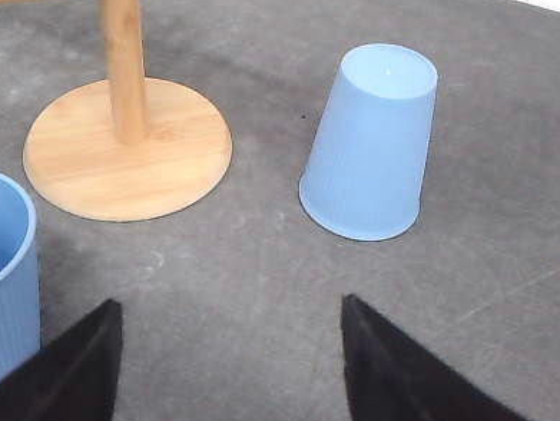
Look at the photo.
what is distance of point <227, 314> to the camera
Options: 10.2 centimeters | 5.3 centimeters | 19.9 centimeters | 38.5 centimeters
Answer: 38.5 centimeters
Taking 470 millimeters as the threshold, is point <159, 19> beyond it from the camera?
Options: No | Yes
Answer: Yes
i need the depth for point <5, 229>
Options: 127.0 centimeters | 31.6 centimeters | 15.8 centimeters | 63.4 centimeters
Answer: 31.6 centimeters
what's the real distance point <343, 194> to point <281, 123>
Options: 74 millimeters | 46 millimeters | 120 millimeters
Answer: 120 millimeters
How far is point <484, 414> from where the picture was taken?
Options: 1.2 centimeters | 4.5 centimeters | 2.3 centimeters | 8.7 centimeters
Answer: 8.7 centimeters
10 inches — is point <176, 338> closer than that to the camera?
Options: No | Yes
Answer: No
